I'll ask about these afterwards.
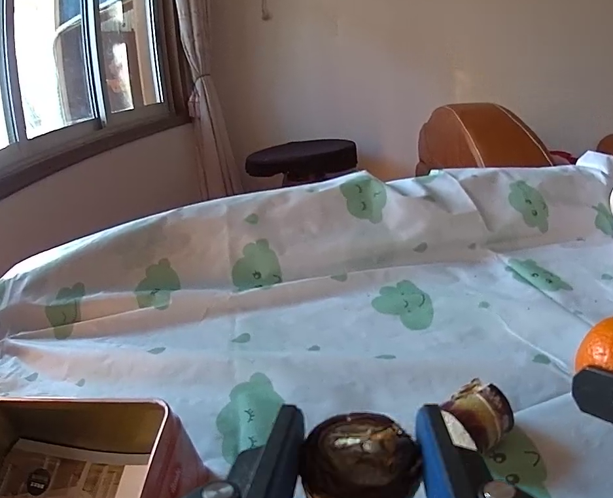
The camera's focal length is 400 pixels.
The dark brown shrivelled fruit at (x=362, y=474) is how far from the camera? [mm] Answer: 92
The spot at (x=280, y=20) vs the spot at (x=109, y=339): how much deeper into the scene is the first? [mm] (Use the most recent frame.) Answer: 1913
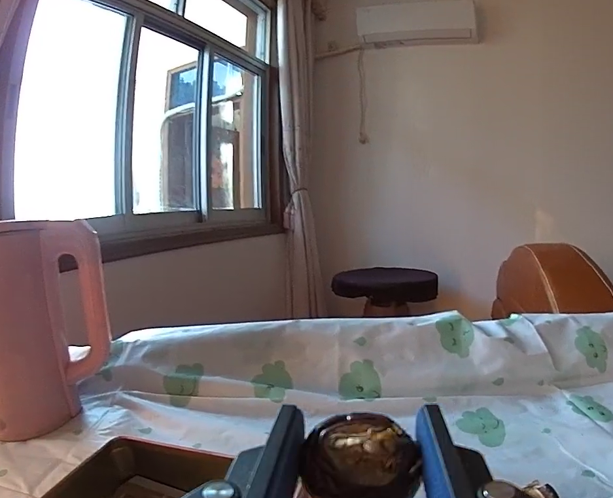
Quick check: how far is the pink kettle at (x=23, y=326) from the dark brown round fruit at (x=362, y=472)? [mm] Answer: 375
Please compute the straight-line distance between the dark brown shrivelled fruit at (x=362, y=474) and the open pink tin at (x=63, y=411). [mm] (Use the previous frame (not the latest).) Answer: 170
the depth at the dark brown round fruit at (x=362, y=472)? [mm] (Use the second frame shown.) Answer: 93
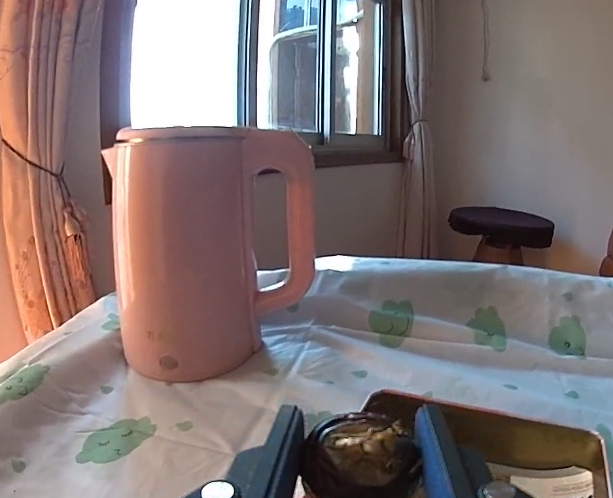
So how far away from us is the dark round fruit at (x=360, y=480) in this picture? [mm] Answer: 92
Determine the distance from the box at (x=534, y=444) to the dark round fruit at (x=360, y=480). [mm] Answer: 168
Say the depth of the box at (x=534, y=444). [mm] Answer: 191
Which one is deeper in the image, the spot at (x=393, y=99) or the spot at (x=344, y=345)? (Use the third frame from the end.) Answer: spot at (x=393, y=99)
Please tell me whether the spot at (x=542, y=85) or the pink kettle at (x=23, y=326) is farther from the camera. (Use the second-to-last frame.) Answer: spot at (x=542, y=85)
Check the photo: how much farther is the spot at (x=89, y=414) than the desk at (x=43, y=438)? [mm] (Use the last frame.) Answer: 39
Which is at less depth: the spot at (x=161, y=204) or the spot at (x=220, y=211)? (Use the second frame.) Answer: spot at (x=161, y=204)
